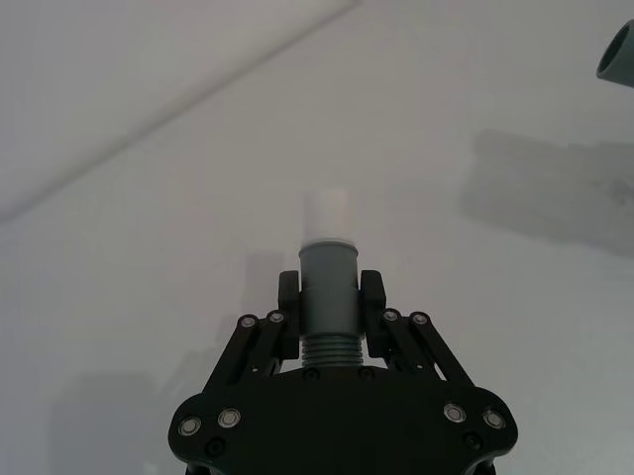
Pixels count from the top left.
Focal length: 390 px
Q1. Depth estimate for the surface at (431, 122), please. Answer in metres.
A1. 0.314 metres.

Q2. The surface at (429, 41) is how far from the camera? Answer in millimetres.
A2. 375 millimetres.

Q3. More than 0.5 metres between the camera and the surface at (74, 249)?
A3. No.

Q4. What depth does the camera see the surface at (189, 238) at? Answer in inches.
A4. 10.8 inches.

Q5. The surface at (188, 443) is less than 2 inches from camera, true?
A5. No.

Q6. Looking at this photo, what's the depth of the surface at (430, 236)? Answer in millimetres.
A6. 255 millimetres.

